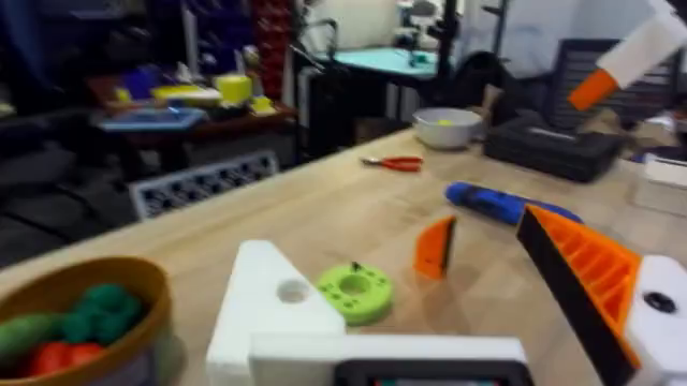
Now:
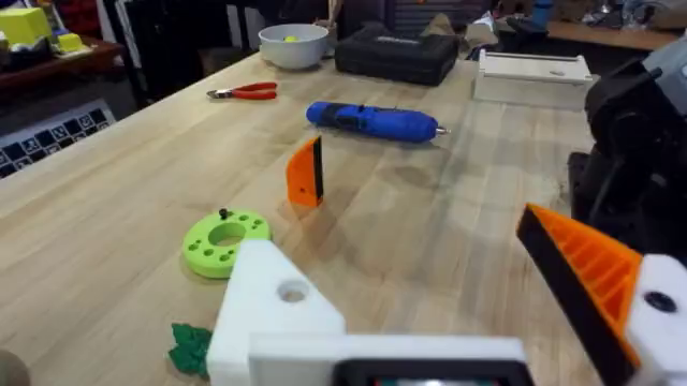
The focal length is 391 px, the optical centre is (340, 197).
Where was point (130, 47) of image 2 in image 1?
[302, 110]
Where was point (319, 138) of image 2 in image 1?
[453, 216]
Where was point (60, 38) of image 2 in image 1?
[255, 99]
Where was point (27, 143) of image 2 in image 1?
[213, 176]
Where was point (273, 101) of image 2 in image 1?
[416, 174]
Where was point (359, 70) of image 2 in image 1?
[504, 157]
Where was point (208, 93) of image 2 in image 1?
[360, 159]
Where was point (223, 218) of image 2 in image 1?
[354, 270]
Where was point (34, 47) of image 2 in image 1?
[238, 106]
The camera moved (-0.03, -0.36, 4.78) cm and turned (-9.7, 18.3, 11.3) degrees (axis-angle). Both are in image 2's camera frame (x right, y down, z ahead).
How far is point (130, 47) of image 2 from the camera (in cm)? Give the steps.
In image 1: (302, 110)
Lens distortion: small
Without the rotation = (302, 110) rotated by (9.7, -18.3, -11.3) degrees = (134, 49)
Parallax in x = 134 - 130 = 4 px, too small to triangulate
Depth ~ 259.5 cm
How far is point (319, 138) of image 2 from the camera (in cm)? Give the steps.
In image 1: (453, 216)
Lens distortion: small
Without the rotation = (453, 216) rotated by (9.7, -18.3, -11.3) degrees = (321, 140)
Parallax in x = 321 - 319 = 2 px, too small to triangulate
Depth ~ 44.4 cm
